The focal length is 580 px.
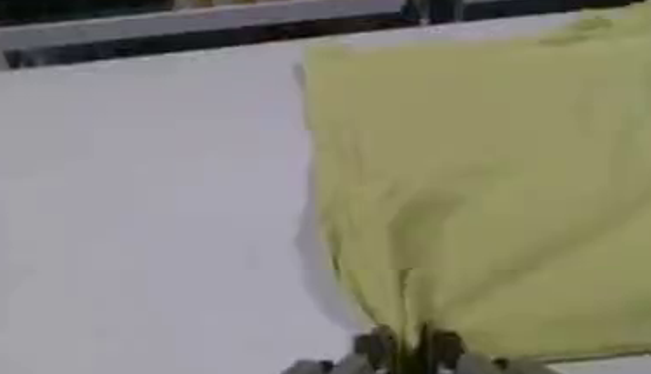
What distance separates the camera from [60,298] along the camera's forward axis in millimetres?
273

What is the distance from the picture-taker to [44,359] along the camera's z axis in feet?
0.79

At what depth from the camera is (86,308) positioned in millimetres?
264

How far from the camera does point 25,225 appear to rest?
1.082 feet

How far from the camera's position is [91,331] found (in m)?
0.25

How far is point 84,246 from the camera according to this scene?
1.009ft
